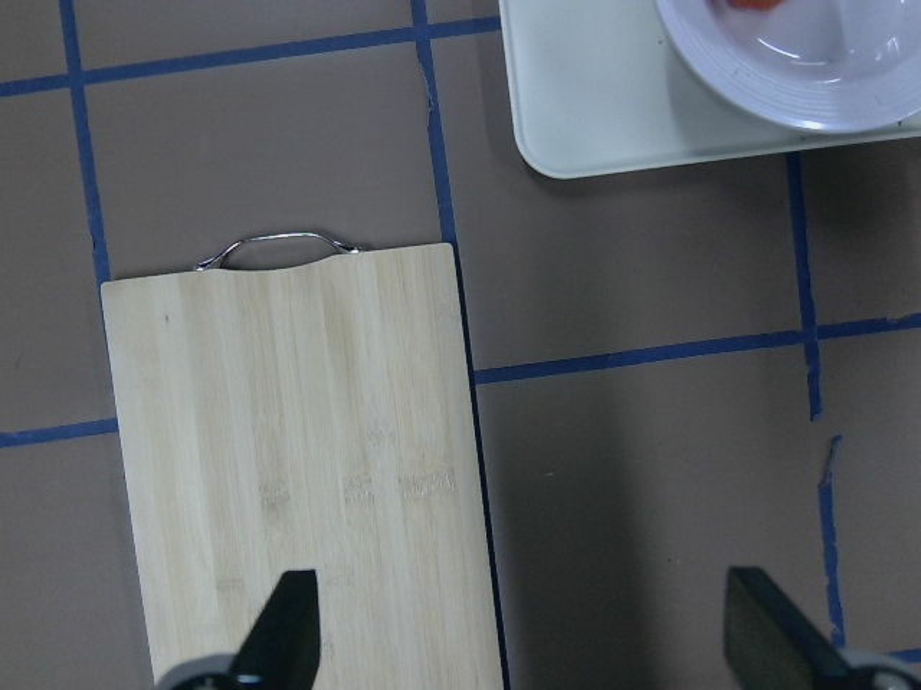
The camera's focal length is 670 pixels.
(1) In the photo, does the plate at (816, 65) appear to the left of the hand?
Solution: No
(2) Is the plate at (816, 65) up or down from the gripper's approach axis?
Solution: Up
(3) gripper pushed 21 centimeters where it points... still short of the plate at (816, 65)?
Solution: Yes
